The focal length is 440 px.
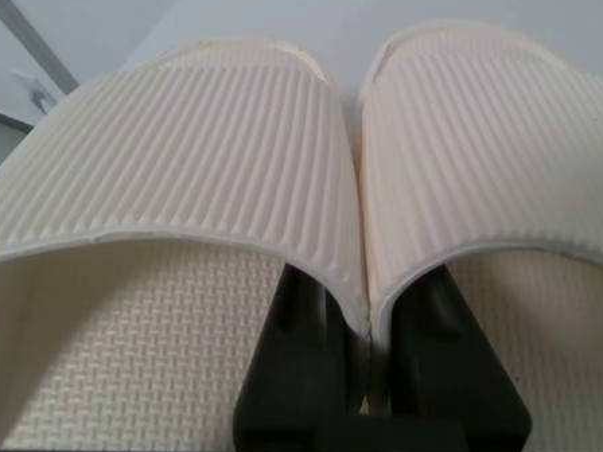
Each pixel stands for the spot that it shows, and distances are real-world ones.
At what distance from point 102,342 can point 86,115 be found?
0.215 ft

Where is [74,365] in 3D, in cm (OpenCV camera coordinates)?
(-6.4, 3.9, 12.7)

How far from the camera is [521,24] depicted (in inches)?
12.67

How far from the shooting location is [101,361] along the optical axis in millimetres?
125

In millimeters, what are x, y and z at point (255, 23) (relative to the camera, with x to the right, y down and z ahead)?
(-39, -171, 370)

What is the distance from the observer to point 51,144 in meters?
0.118

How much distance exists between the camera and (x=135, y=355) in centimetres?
12.4

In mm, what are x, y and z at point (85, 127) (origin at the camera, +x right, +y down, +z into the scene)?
(-59, -27, 122)

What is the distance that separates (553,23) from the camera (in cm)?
31.8

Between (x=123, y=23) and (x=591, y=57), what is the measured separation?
65.9 centimetres

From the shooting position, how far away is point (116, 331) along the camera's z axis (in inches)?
5.04

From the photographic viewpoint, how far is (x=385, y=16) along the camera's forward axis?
353 millimetres

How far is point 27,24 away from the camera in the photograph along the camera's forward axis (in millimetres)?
840

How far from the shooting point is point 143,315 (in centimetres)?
12.7
